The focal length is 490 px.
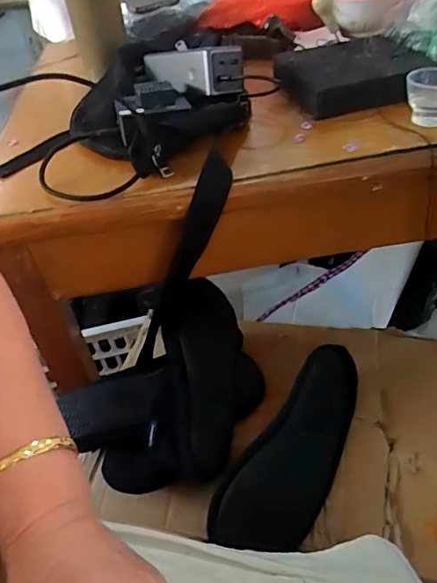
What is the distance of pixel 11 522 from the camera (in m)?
0.273

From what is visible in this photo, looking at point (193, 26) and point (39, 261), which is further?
point (193, 26)

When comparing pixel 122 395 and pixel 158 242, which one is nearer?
pixel 158 242

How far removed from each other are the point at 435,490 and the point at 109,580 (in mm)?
378

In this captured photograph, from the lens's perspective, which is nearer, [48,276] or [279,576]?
[279,576]

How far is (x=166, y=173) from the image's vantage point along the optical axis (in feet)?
1.587

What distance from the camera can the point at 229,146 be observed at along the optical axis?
0.494 meters

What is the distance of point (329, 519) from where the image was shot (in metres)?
0.512

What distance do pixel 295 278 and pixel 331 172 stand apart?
2.181ft

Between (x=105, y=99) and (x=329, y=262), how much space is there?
0.622m

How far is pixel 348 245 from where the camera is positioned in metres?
0.532

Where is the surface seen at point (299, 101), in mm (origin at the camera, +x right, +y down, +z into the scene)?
(95, -222, 577)

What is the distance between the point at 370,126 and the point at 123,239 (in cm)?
28.0

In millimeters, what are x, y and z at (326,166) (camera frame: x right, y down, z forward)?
(102, -118, 462)

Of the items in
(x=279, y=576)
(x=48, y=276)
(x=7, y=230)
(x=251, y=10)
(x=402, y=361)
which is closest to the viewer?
(x=279, y=576)

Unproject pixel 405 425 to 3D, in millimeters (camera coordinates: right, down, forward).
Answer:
(210, 150, 543)

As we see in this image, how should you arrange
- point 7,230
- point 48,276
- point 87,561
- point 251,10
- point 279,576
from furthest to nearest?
point 251,10 > point 48,276 > point 7,230 > point 279,576 > point 87,561

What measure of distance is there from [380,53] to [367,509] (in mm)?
511

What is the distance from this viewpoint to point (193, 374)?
1.762 ft

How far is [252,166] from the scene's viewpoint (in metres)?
0.480

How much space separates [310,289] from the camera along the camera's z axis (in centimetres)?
101.4

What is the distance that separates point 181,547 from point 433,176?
39.7 cm

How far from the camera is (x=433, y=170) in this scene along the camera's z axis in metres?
0.468
